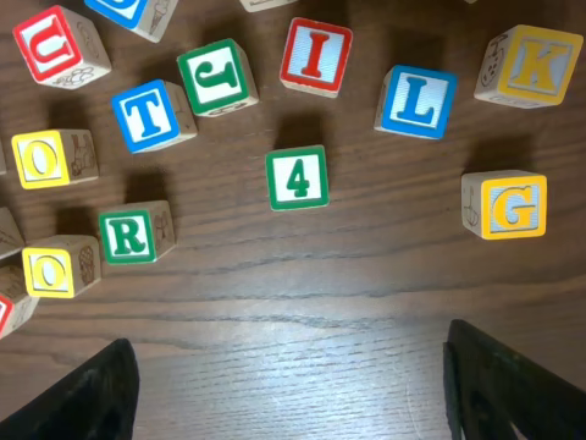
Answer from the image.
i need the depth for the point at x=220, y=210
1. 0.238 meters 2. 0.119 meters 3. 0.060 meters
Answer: 1
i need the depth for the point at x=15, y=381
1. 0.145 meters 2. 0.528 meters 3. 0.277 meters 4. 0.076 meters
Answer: 3
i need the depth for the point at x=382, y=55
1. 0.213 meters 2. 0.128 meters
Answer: 1
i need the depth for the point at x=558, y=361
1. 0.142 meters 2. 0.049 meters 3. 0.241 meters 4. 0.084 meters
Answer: 3
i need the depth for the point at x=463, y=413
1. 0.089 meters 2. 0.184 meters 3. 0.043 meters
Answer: 1
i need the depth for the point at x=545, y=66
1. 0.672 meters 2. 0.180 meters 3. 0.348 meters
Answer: 2
